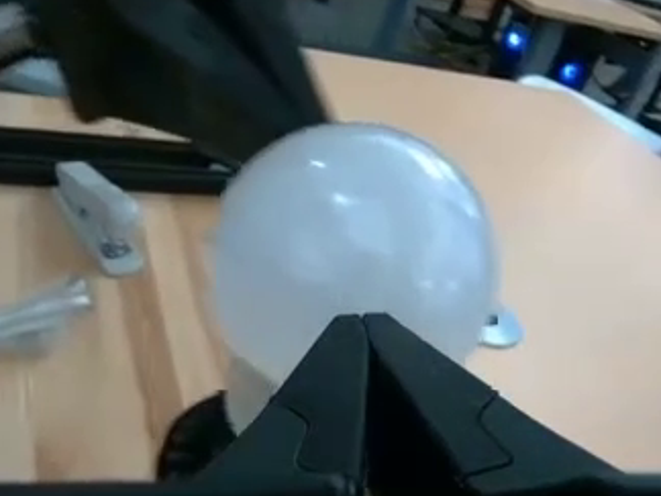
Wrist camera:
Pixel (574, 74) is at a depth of 289.1 centimeters.
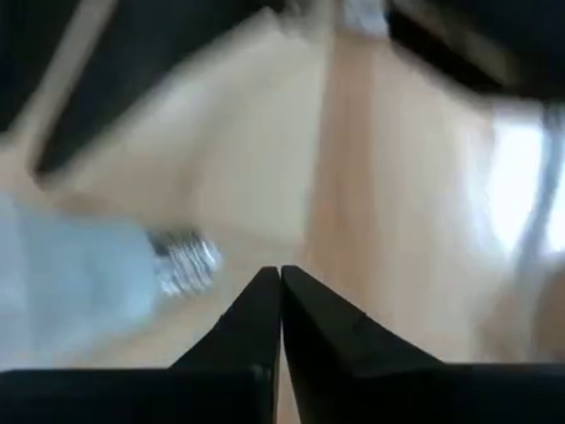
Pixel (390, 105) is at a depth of 20.0 centimeters.
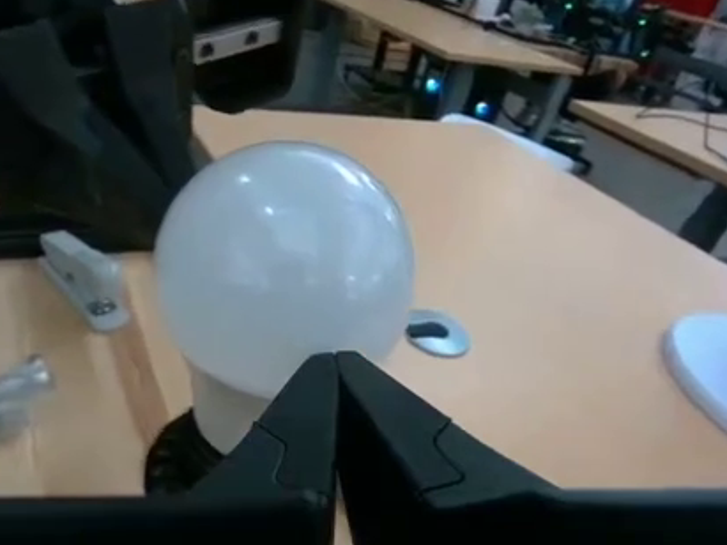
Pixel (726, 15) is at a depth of 486.1 centimeters.
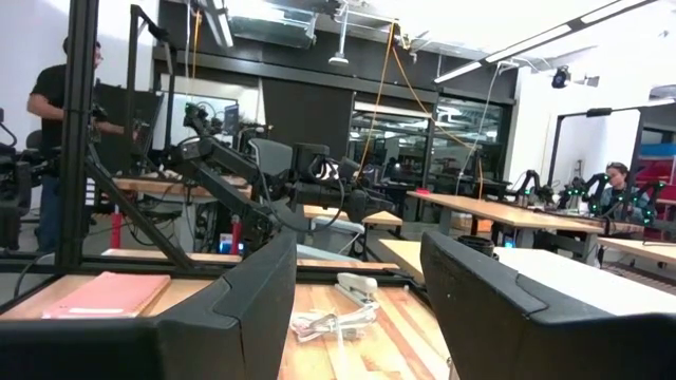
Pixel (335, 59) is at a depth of 392.9 centimeters.
